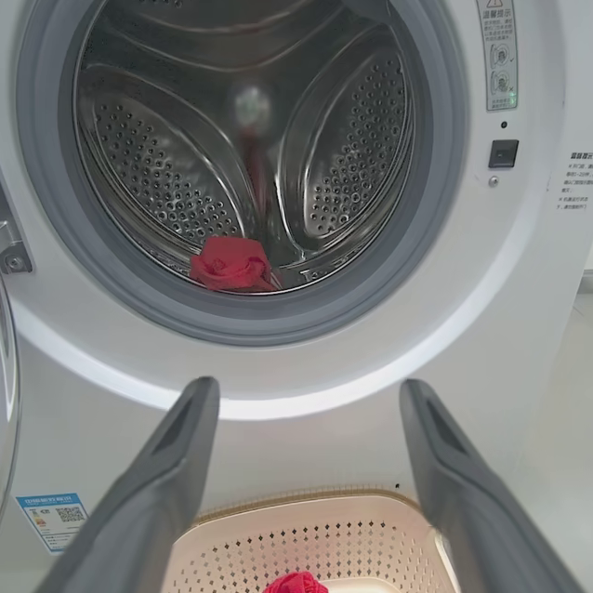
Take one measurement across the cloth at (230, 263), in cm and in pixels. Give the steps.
Actual size ~ 7.8 cm
Edge pixels: (191, 263), (269, 264)
Size in pixels = sqrt((269 - 191)**2 + (264 - 263)**2) = 78 px
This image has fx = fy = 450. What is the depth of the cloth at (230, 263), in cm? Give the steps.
Depth = focal length * actual size / size in pixels = 450 * 7.8 / 78 = 45.0 cm
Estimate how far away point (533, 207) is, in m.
0.360
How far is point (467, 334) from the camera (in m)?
0.414
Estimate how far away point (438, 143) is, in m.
0.334
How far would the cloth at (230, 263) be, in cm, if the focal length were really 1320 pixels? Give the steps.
Depth = focal length * actual size / size in pixels = 1320 * 7.8 / 78 = 132.0 cm
